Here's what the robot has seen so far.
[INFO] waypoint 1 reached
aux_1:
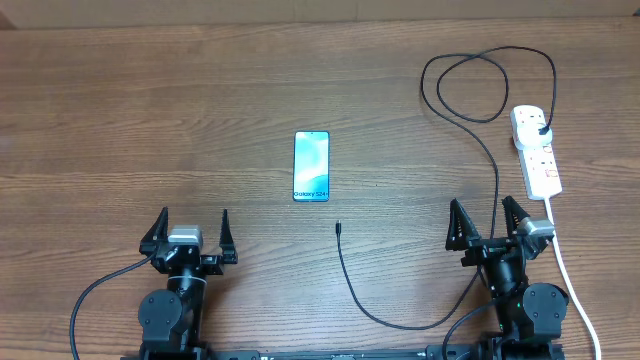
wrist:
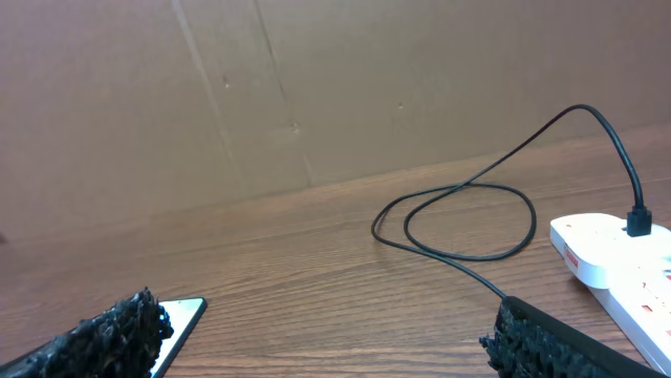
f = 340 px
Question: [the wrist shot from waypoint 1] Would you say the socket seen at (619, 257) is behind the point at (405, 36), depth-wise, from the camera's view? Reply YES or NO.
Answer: NO

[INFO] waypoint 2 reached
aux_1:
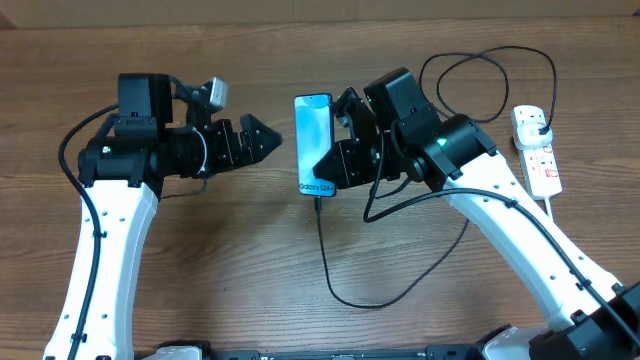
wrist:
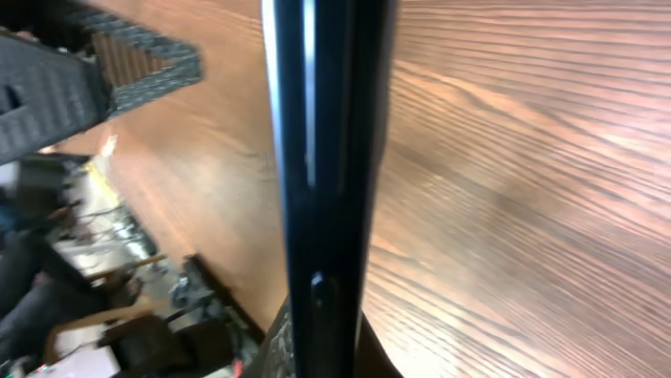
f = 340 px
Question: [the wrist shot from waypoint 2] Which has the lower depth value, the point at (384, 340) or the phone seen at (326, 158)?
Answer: The phone seen at (326, 158)

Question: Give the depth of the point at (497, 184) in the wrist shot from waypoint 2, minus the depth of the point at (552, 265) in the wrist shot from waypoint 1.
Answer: -4.9 cm

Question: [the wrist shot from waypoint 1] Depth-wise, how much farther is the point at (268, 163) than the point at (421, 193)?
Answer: 13.8 cm

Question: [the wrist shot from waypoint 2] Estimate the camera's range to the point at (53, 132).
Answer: 8.3 cm

